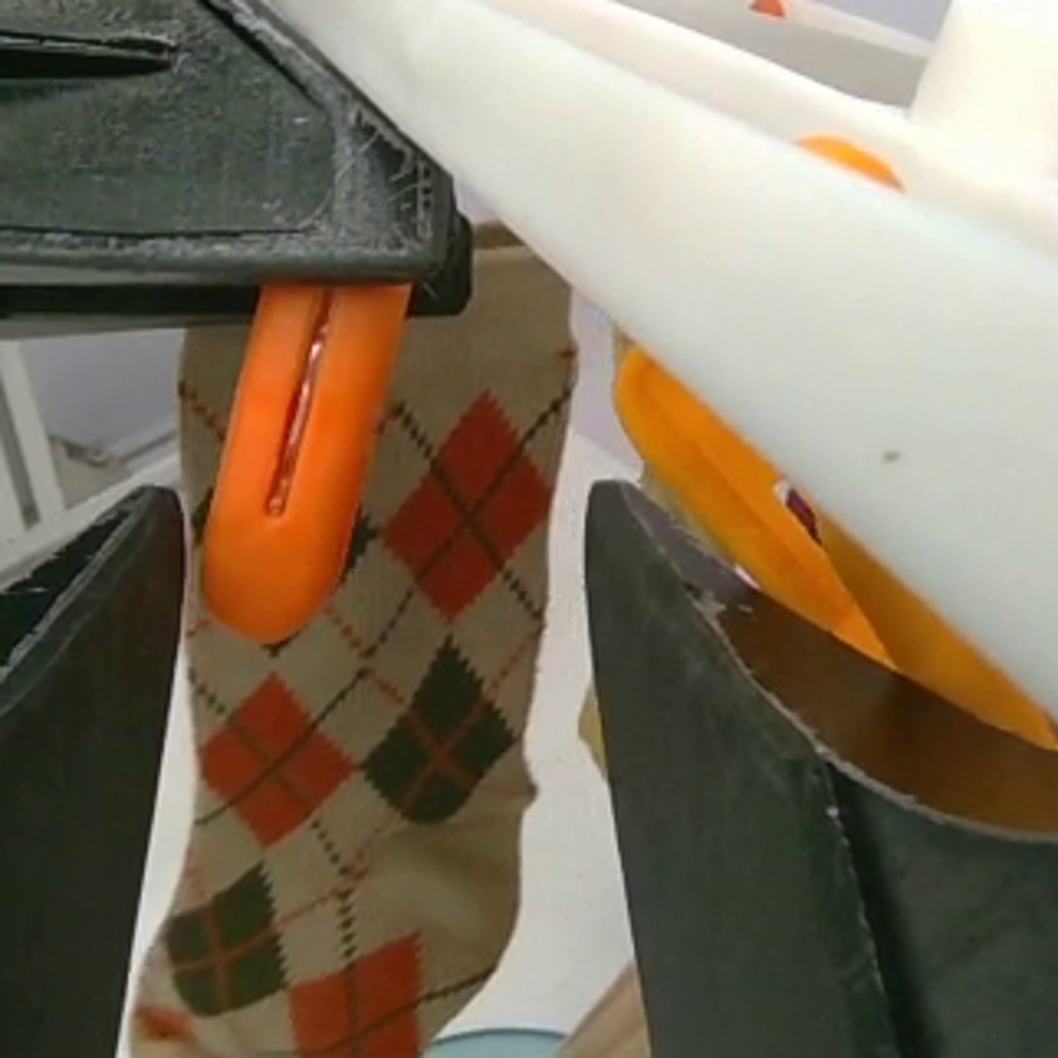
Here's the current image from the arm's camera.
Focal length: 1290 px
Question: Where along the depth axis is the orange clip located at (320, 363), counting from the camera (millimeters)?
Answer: Approx. 138 mm.

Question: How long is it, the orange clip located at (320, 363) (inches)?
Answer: Approx. 1.5 in.

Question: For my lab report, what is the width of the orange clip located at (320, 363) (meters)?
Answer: Approx. 0.015 m.

